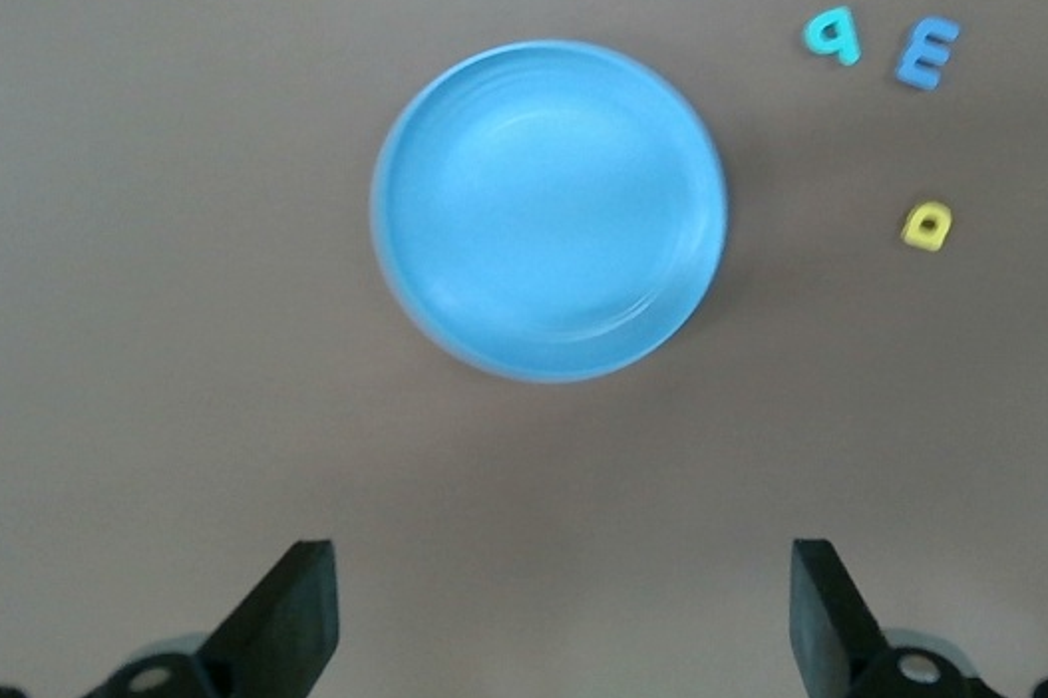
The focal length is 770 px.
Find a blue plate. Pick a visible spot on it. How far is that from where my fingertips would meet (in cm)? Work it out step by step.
Where the fingertips would meet: pixel (566, 556), depth: about 16.4 cm
Blue plate: pixel (547, 207), depth: about 44.9 cm
Ahead = object depth - fingertip depth = 44.9 - 16.4 = 28.5 cm
Right of the fingertips: about -2.8 cm
Down from the fingertips: about -9.6 cm
Distance = sqrt(ahead^2 + right^2 + down^2) = sqrt(28.5^2 + (-2.8)^2 + (-9.6)^2) = 30.2 cm
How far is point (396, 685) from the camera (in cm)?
55.8
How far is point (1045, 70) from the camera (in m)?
0.437
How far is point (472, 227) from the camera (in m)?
0.451
